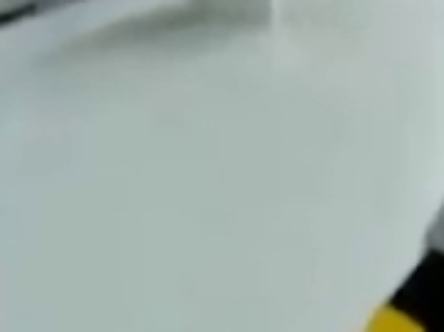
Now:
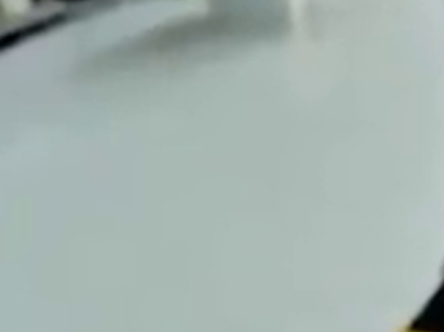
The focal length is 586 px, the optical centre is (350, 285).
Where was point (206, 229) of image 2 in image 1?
[198, 213]
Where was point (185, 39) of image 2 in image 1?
[165, 29]
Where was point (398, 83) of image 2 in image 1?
[388, 76]
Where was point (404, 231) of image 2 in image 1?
[408, 220]
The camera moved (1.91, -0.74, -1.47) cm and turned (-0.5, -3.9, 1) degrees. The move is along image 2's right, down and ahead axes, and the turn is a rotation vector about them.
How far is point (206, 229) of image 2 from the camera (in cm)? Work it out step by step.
In image 1: (198, 213)
Lens distortion: too large to triangulate
Depth by eye ≈ 30.7 cm
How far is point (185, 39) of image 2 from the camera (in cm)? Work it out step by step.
In image 1: (165, 29)
Lens distortion: too large to triangulate
Depth by eye ≈ 72.8 cm
